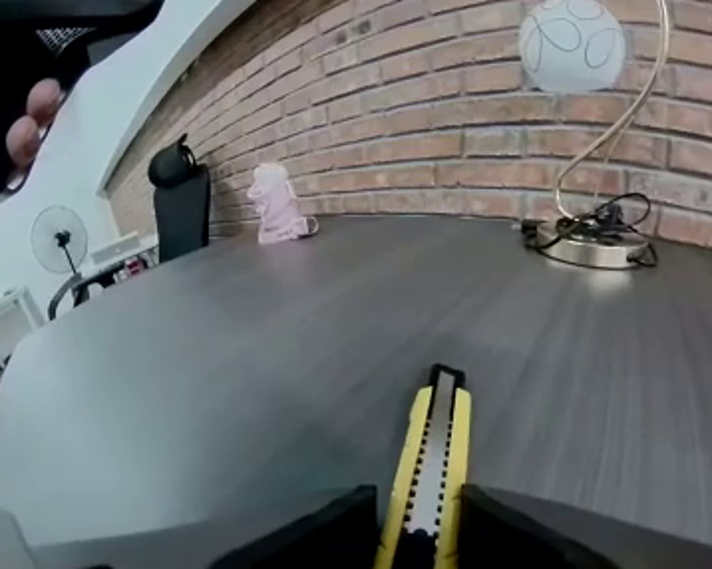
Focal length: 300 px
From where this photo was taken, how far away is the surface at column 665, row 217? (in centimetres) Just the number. 33.6
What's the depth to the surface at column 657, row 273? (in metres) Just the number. 0.241
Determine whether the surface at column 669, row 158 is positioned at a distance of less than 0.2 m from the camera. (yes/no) no
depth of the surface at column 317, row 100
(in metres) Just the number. 0.763
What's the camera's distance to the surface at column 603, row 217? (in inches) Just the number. 12.4
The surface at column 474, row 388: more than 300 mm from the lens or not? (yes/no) no
